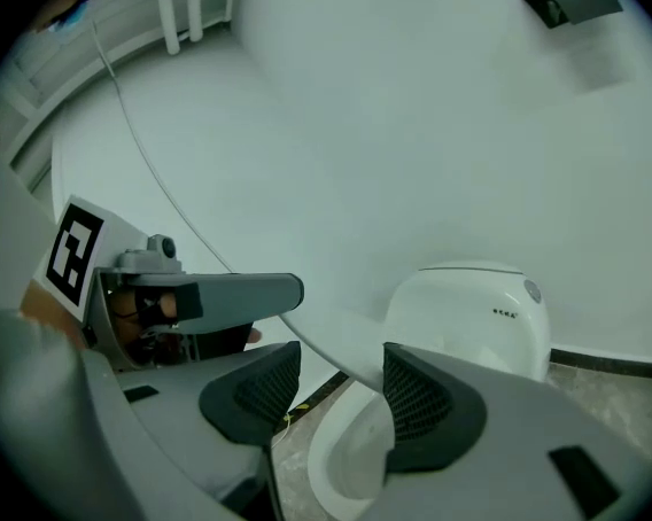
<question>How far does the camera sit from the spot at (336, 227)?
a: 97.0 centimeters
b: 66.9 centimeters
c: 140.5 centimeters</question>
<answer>a</answer>
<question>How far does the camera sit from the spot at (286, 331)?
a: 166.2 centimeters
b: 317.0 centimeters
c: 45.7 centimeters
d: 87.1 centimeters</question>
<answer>d</answer>
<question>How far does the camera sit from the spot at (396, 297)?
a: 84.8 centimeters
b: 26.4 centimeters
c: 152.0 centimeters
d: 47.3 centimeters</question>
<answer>d</answer>
